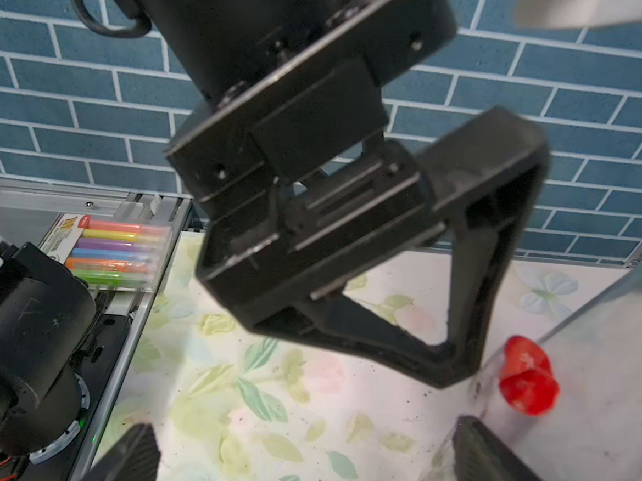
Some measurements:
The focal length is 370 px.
Give me the depth of the spot at pixel x=91, y=219. Give it in millimetres. Answer in a sentence.
The depth is 444 millimeters.
Farther one, the spot at pixel x=272, y=126 or the spot at pixel x=160, y=274? Tell me briefly.
Farther: the spot at pixel x=160, y=274
Give me the depth of the spot at pixel x=15, y=459. Give it in millimetres. Answer in a sentence.
It's 263 millimeters away.
At what distance from the camera does the spot at pixel x=155, y=237 appear, in millimetres? Tell me briefly.
Looks like 440 millimeters.
Estimate the camera's range to the spot at pixel x=104, y=378. Give it in millimetres. Answer in a sentence.
It's roughly 322 millimeters from the lens.
The spot at pixel x=155, y=237 from the spot at pixel x=272, y=126, distance, in millimetres? Answer in a sentence.
That's roughly 406 millimeters.
What distance is the spot at pixel x=379, y=35 from the camera at, in millimetres? Answer in a sentence.
I'd say 78 millimeters.
Now find how far the spot at pixel x=15, y=459 is from the spot at pixel x=160, y=274. Give it in millimetres. Tell me briefly.
Close to 196 millimeters.
